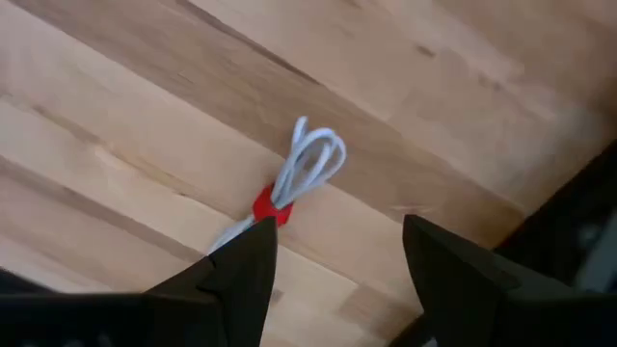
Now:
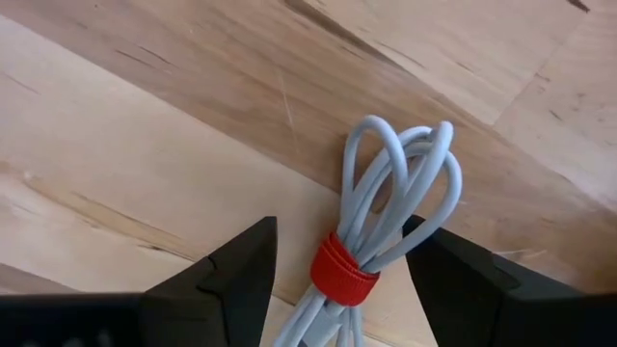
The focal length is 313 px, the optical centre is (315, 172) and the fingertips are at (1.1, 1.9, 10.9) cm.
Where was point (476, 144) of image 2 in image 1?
[376, 133]
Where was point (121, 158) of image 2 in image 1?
[166, 137]
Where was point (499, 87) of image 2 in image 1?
[387, 100]
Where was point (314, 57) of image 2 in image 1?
[278, 82]
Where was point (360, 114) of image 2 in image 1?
[302, 113]
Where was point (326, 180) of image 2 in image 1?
[282, 151]
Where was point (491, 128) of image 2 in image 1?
[385, 123]
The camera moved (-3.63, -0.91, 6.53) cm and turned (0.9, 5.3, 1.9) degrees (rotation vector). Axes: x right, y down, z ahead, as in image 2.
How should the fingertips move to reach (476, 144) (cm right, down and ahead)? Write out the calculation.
Match in image 1: (376, 133)
Lens distortion: small
Without the rotation = (376, 133) rotated by (-0.9, -5.3, -1.9) degrees = (345, 137)
Parallax in x = 345 - 476 = -131 px
Pixels from centre = 345 - 315 = 30 px
Depth = (focal length * move right - pixels from centre * move ahead) / parallax = (313 * (-3.63) - 30 * 6.53) / (-131) = (-1136.19 - 195.9) / (-131) = -1332.09 / (-131) = 10.2 cm
Right of the camera = (x - centre x) * depth / focal length = (476 - 315) * 10.2 / 313 = 5.2 cm
Down from the camera = (y - centre y) * depth / focal length = (144 - 172) * 10.2 / 313 = -0.9 cm
From the fingertips = (right, down, depth) - fingertips = (5.2, -0.9, 10.2) - (1.1, 1.9, 10.9) = (4.1, -2.8, -0.7) cm
Between the fingers? no
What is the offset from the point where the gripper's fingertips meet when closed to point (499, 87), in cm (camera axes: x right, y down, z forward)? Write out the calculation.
Match in image 1: (387, 100)
Lens distortion: small
Without the rotation = (387, 100) rotated by (-0.9, -5.3, -1.9) degrees = (355, 104)
Parallax in x = 355 - 499 = -144 px
Pixels from centre = 355 - 315 = 40 px
Depth = (focal length * move right - pixels from centre * move ahead) / parallax = (313 * (-3.63) - 40 * 6.53) / (-144) = (-1136.19 - 261.2) / (-144) = -1397.39 / (-144) = 9.7 cm
Right of the camera = (x - centre x) * depth / focal length = (499 - 315) * 9.7 / 313 = 5.7 cm
Down from the camera = (y - centre y) * depth / focal length = (87 - 172) * 9.7 / 313 = -2.6 cm
From the fingertips = (right, down, depth) - fingertips = (5.7, -2.6, 9.7) - (1.1, 1.9, 10.9) = (4.6, -4.5, -1.2) cm
Between the fingers? no
